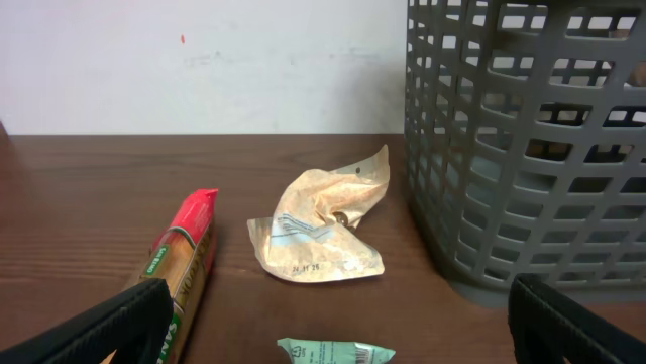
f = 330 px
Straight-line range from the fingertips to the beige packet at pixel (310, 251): 20.8 cm.
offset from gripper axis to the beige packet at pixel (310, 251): Left 1.3 cm, down 11.6 cm.
